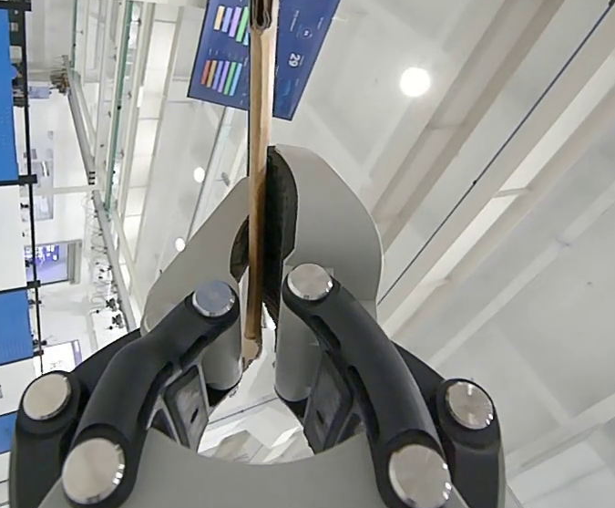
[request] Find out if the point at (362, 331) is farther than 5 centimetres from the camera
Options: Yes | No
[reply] Yes
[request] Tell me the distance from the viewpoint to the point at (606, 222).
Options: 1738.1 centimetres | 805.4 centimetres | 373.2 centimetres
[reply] 373.2 centimetres
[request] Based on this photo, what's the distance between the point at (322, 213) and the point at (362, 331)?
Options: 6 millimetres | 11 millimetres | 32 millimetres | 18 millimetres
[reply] 32 millimetres
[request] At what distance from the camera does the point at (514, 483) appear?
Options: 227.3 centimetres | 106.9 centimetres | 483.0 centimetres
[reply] 483.0 centimetres
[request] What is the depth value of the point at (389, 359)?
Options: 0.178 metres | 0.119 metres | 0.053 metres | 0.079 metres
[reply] 0.079 metres
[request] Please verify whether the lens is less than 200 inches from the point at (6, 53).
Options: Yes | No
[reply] Yes
